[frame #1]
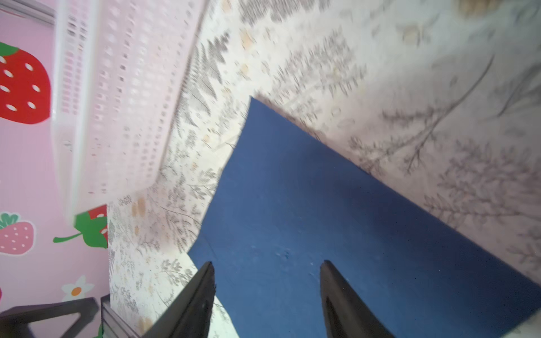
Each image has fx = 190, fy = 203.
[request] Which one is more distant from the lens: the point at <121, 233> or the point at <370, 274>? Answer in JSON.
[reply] {"estimate": "point at <121, 233>"}
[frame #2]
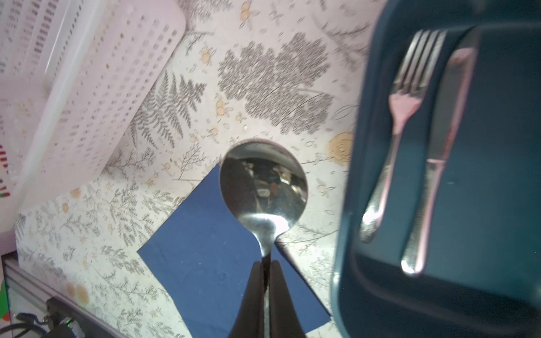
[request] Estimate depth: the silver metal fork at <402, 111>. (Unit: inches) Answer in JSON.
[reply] {"estimate_in": 6.2}
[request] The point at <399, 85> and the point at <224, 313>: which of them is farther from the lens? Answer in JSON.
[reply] {"estimate": "point at <224, 313>"}
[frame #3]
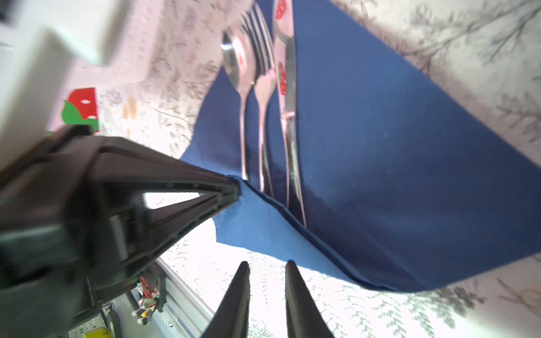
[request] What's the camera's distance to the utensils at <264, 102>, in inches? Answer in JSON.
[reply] {"estimate_in": 5.7}
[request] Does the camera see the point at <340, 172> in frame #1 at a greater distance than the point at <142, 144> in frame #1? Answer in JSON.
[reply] {"estimate": false}
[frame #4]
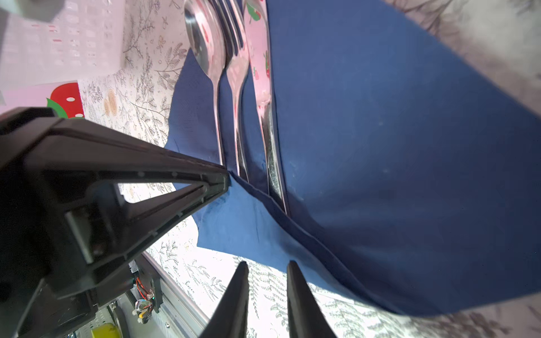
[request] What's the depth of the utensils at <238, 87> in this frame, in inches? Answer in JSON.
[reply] {"estimate_in": 4.8}
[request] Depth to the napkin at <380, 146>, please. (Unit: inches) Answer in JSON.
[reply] {"estimate_in": 3.1}
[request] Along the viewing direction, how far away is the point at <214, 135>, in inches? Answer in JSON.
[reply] {"estimate_in": 5.8}
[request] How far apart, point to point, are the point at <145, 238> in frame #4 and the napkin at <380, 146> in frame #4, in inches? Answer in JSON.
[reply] {"estimate_in": 4.9}
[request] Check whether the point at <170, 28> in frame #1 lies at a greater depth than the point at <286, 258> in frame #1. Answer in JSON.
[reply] {"estimate": true}
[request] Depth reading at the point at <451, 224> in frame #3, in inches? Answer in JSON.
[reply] {"estimate_in": 3.5}
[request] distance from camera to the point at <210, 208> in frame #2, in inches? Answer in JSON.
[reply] {"estimate_in": 9.4}
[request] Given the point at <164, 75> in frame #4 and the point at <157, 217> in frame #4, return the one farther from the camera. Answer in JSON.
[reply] {"estimate": "point at <164, 75> in frame #4"}
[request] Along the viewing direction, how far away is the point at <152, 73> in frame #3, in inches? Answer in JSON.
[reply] {"estimate_in": 10.4}
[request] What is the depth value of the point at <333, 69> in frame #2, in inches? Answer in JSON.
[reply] {"estimate_in": 6.9}
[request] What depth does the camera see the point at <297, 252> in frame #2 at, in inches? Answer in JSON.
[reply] {"estimate_in": 8.2}
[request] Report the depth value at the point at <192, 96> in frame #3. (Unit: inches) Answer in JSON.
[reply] {"estimate_in": 8.3}
